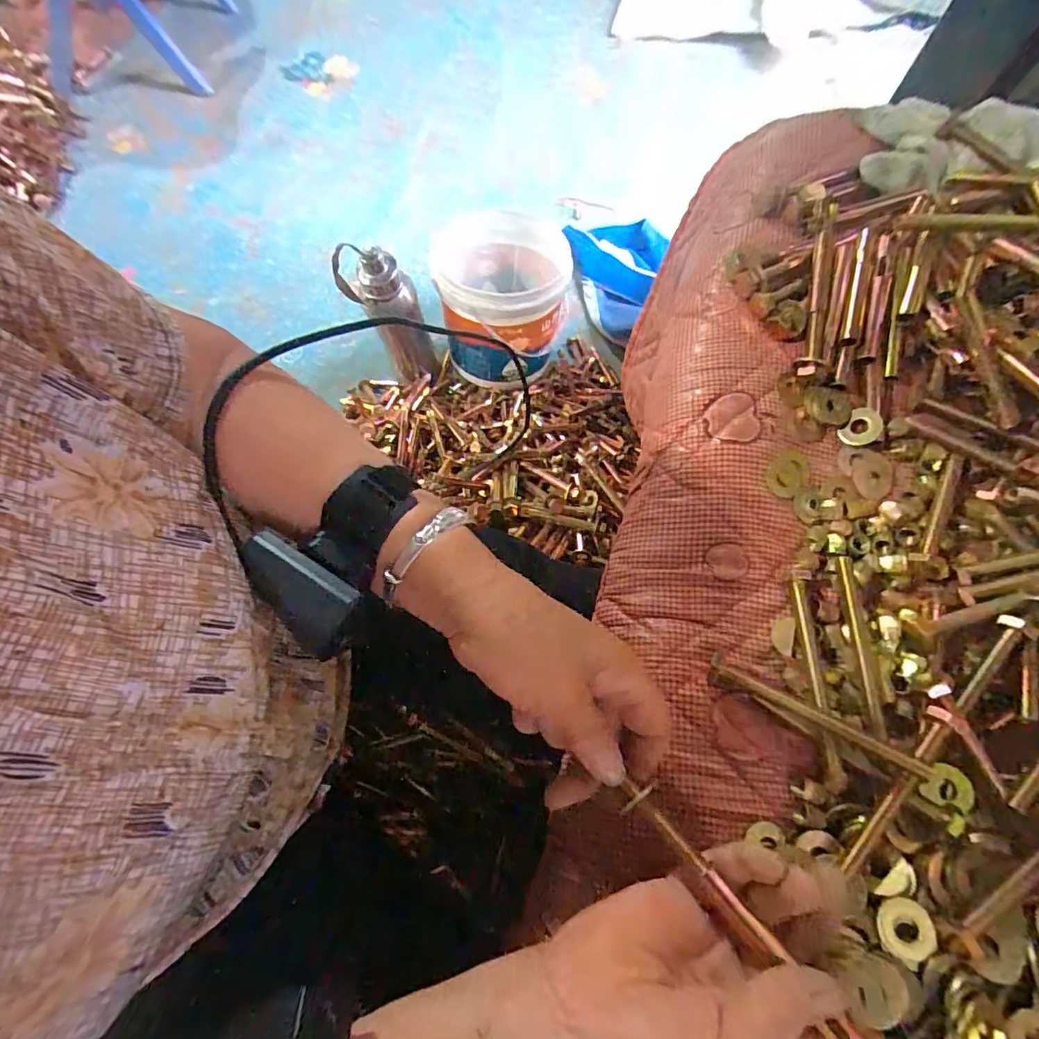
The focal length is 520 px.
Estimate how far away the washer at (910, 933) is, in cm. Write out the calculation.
Edge pixels: (911, 899), (911, 969)
Actual size ~ 3.2 cm
Size in the image = 969 - 899 = 70 px
Distance = focal length * actual size / size in the image = 520 * 3.2 / 70 = 23.8 cm
